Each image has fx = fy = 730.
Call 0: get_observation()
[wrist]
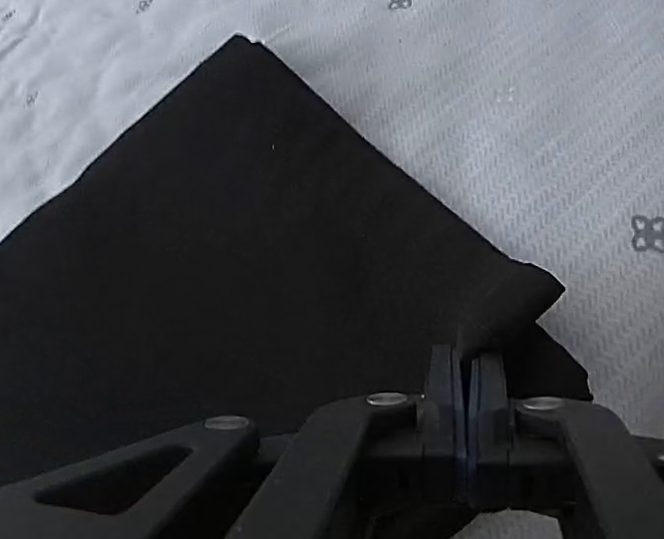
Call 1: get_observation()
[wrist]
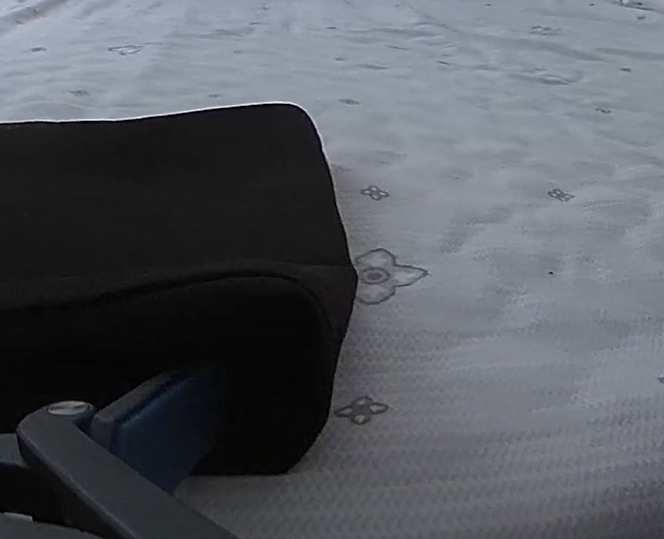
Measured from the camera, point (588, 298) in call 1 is 22.7 cm away.
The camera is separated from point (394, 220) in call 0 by 22.3 cm.
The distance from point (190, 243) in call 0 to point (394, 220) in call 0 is 7.4 cm.
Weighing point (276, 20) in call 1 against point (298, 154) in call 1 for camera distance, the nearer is point (298, 154) in call 1.
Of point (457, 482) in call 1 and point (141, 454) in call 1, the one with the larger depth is point (457, 482) in call 1.
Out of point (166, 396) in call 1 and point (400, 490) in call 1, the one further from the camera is point (400, 490) in call 1.
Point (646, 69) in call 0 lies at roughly 22.0 cm from the camera.
